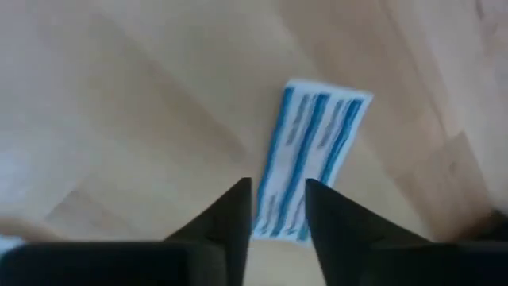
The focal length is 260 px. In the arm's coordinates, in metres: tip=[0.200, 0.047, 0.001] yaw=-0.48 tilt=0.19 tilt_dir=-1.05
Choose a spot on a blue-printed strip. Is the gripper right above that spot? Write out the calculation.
Blue-printed strip: at (323, 96)
Where the gripper would land: (272, 173)
Gap right in the picture ≈ 0.020 m
Gap up in the picture ≈ 0.035 m
Picture right, in the arm's axes = (cos(yaw), sin(yaw)) = (cos(-0.48), sin(-0.48)) = (0.887, -0.462)
Picture up, in the arm's axes = (-sin(yaw), cos(yaw)) = (0.462, 0.887)
Move = gap right × picture right + gap up × picture up = 0.020 × (0.887, -0.462) + 0.035 × (0.462, 0.887) = (0.034, 0.022) m
New position = tip + move = (0.200, 0.047) + (0.034, 0.022) = (0.234, 0.069) m
Distance to move = √(0.034² + 0.022²) = 0.040 m
Lined up (within 0.02 m)? 0.040 ≥ 0.02, so no
